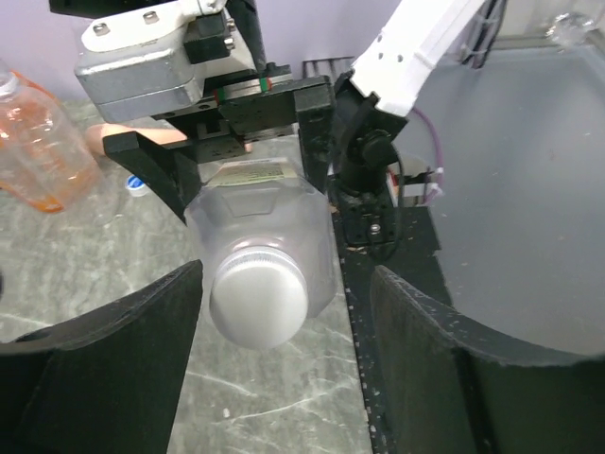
Consider two claims. First: the white cap at column 259, row 300 is farther from the lens than the bottle cap at column 139, row 191. Second: the bottle cap at column 139, row 191 is farther from the lens than the white cap at column 259, row 300. Which one is wrong, the second claim or the first claim? Answer: the first claim
Stretching a string straight from the camera to each, which of the bottle cap at column 139, row 191 or the white cap at column 259, row 300 needs more string? Answer: the bottle cap
Nudging the bottle cap at column 139, row 191 so it sits further from the image's vertical centre line means moving it which way, right or left? Answer: left
Seen through the front of a slide of this image, which side holds the bottle cap at column 139, row 191, left or right? Answer: left
